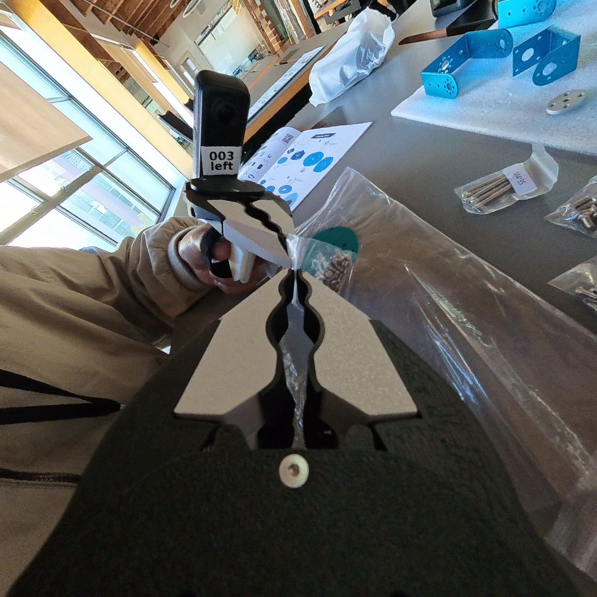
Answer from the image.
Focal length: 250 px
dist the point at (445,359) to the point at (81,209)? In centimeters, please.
353.6 centimeters
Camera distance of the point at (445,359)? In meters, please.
0.147 meters
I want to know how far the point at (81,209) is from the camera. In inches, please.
102.8 inches
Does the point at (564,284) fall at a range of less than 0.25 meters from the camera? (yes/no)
yes
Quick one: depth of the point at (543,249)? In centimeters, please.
14.8 centimeters
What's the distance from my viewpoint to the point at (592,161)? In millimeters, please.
157 millimeters
